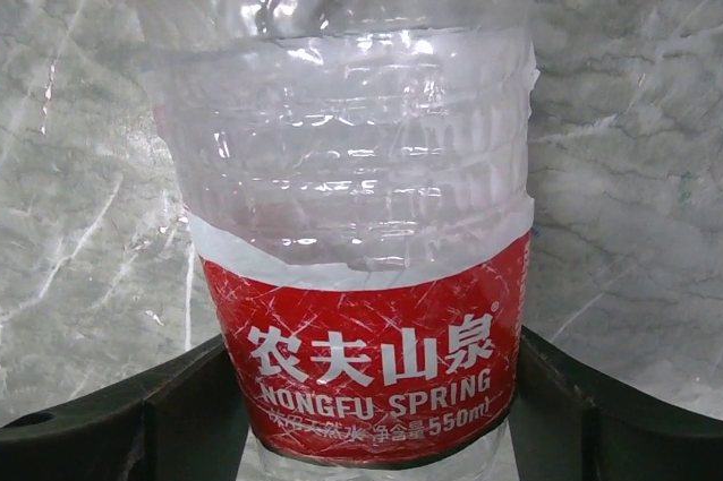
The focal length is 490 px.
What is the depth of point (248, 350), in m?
0.099
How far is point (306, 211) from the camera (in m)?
0.083
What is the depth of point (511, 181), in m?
0.093
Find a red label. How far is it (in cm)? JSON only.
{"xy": [376, 368], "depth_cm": 9.2}
